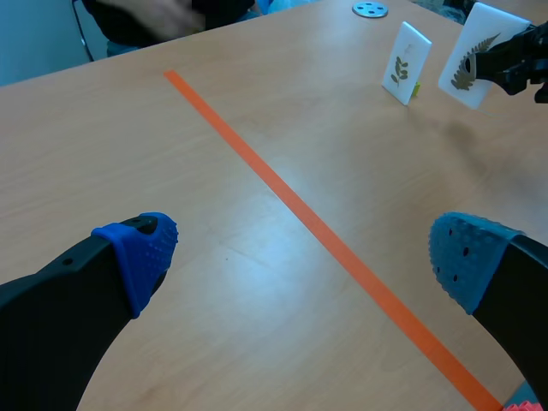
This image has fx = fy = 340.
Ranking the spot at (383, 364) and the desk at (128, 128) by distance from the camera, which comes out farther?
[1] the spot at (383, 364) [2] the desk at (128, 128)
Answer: [2] the desk at (128, 128)
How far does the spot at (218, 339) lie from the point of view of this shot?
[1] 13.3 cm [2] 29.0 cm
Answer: [2] 29.0 cm
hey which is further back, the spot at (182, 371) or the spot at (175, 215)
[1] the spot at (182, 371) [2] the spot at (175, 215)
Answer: [2] the spot at (175, 215)
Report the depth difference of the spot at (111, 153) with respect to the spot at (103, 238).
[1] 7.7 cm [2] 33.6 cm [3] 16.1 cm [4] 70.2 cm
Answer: [2] 33.6 cm
